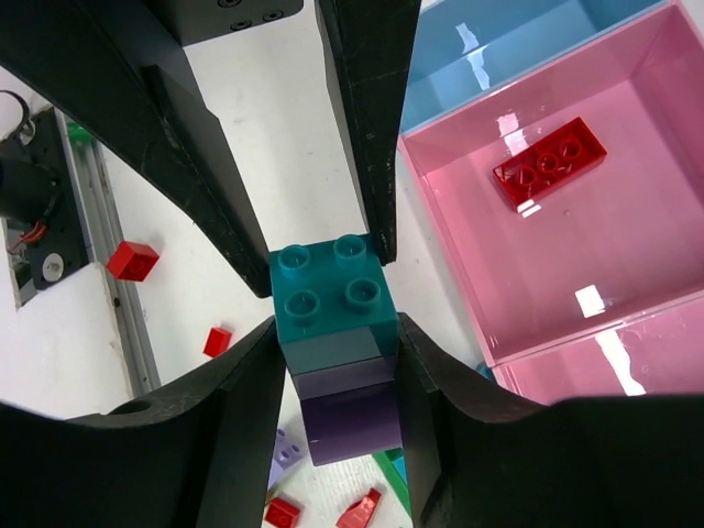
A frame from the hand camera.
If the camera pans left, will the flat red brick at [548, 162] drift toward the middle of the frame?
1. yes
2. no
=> 2
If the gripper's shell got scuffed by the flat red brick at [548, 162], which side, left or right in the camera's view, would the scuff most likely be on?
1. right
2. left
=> 1
